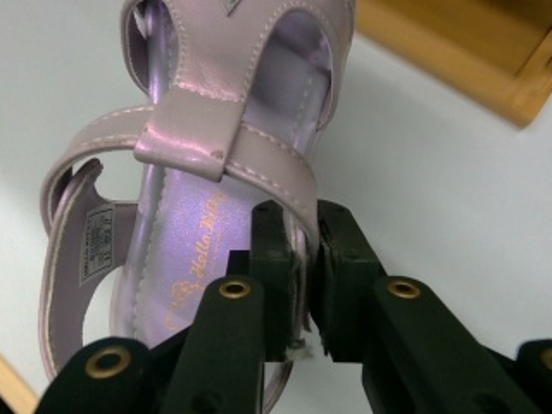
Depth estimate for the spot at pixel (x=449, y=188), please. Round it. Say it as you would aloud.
Twenty centimetres.

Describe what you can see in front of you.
A shiny pinkish-lilac sandal with stitched edges lies on a pale surface, with gold lettering on its shimmery insole. My dark gripper jaws with brass-coloured pivots reach in from the bottom and are closed around the sandal's side. Part of a light brown wooden object shows in the top right corner.

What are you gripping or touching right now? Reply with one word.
Sandal

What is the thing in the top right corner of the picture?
A light brown wooden object

